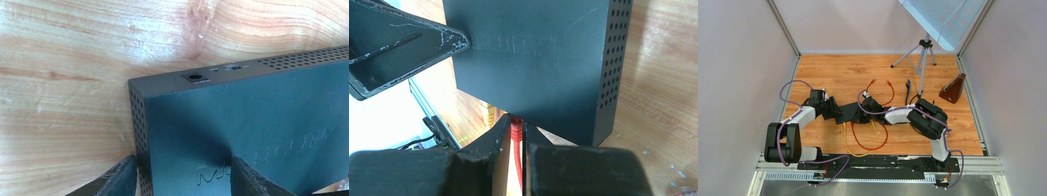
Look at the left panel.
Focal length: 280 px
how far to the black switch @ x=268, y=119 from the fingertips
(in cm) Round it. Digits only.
5

